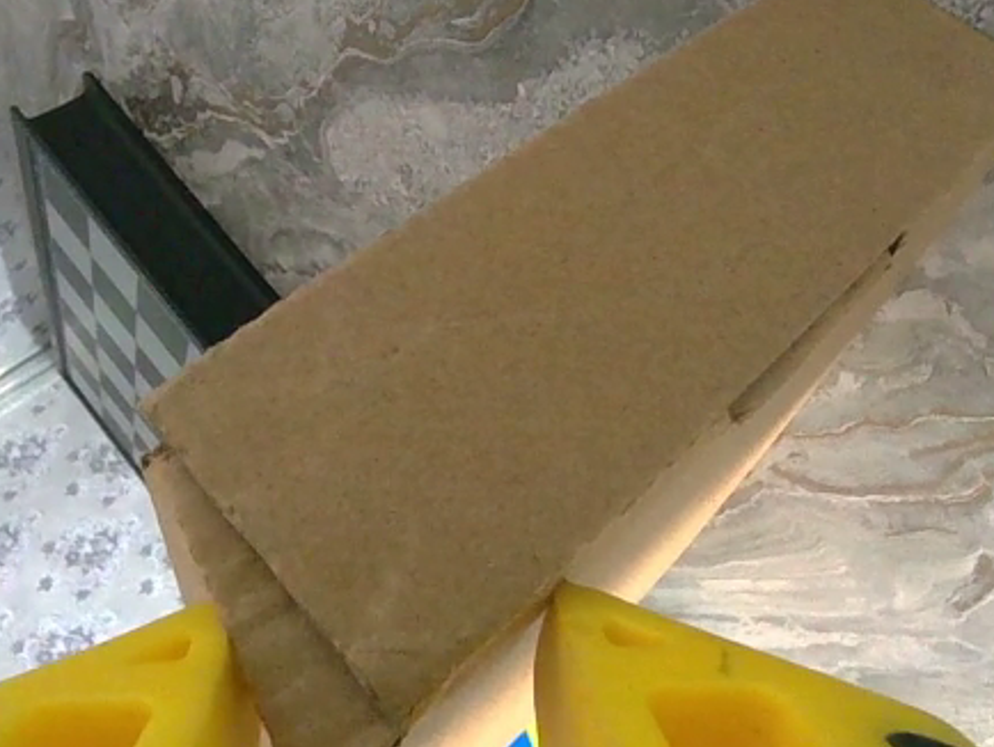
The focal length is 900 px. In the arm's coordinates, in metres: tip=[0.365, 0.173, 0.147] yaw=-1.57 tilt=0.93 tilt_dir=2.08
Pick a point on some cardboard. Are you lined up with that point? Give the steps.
Cardboard: at (521, 395)
Spot straight below the gripper: (974, 125)
Offset right in the image ≈ -0.006 m
Offset up in the image ≈ 0.017 m, ignoring height (the point only appears below the landing spot because of the viewpoint)
Image right, in the arm's axes = (cos(yaw), sin(yaw)) = (cos(-1.57), sin(-1.57)) = (0.001, -1.000)
Image up, in the arm's axes = (-sin(yaw), cos(yaw)) = (1.000, 0.001)
Move = offset right × image right + offset up × image up = -0.006 × (0.001, -1.000) + 0.017 × (1.000, 0.001) = (0.017, 0.006) m
Goal = tip + move = (0.365, 0.173) + (0.017, 0.006) = (0.382, 0.179) m
Length of the move = √(0.017² + 0.006²) = 0.018 m
Lined up (within 0.02 m)? 0.018 < 0.02, so yes
